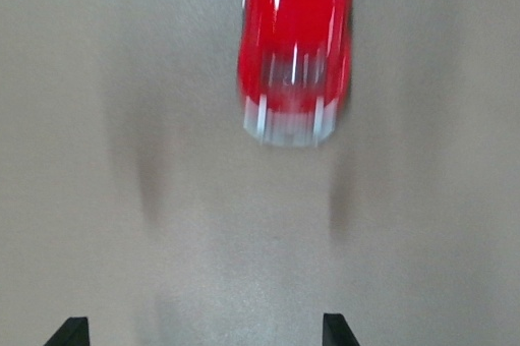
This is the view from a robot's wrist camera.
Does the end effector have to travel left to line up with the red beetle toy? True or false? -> False.
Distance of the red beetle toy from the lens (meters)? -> 0.141m.
